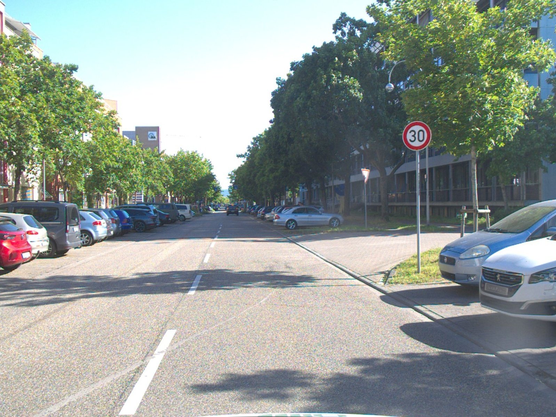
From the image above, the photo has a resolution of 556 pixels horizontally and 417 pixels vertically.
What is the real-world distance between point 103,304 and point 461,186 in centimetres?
4142

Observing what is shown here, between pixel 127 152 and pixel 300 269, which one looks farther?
pixel 127 152

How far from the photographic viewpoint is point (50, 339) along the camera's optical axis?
6.93 metres

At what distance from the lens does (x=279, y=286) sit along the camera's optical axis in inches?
445

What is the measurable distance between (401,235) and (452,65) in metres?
11.9

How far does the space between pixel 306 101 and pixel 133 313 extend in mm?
24544

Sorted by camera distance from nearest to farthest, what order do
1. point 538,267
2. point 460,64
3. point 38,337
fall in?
point 538,267 → point 38,337 → point 460,64

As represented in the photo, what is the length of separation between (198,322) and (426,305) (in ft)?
11.8

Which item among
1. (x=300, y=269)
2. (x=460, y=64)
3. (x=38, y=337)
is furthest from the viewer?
(x=300, y=269)

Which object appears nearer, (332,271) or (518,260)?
(518,260)

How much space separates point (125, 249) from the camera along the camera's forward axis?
2210cm

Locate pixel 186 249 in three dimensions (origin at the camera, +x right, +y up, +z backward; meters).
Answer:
(-3.45, -1.47, -21.04)

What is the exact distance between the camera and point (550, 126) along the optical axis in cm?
2805

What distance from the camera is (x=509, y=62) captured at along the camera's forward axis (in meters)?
13.1

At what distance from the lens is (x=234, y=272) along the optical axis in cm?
1375

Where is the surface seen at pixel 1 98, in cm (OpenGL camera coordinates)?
(-1207, 458, -2436)

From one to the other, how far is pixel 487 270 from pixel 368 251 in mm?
10702

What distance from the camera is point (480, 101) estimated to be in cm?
1311

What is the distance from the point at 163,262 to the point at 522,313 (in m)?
11.5

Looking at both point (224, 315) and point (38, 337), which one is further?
point (224, 315)

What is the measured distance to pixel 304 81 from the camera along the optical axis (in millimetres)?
33510

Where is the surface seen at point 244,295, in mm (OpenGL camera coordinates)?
(-602, -1485, -10023)

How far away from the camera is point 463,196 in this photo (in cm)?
4651
